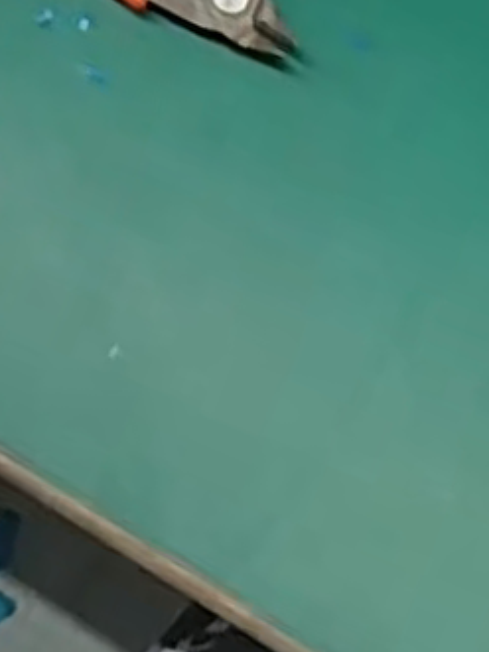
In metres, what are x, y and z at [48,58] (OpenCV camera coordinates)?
(-0.043, -0.060, 0.286)

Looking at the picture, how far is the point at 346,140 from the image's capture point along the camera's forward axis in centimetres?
27.1

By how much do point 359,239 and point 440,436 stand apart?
46 millimetres

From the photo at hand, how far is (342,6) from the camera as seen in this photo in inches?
10.84

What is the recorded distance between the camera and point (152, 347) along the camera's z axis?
0.267 meters

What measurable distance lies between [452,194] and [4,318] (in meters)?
0.099

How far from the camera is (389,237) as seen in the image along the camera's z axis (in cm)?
26.6

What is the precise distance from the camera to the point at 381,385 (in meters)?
0.260

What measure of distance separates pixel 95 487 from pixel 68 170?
0.069 m

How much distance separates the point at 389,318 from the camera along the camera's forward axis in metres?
0.263

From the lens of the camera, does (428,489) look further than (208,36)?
No

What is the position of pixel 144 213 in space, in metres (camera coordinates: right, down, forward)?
(-0.021, -0.024, 0.275)

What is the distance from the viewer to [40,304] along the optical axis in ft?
0.892

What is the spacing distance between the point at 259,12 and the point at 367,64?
0.026m

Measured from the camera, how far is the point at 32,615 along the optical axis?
3.422ft

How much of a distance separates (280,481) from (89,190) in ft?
0.251

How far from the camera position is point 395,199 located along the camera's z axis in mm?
267

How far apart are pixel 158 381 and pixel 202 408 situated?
0.036 ft

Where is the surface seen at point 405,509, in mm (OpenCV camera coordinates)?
(33, 37, 252)
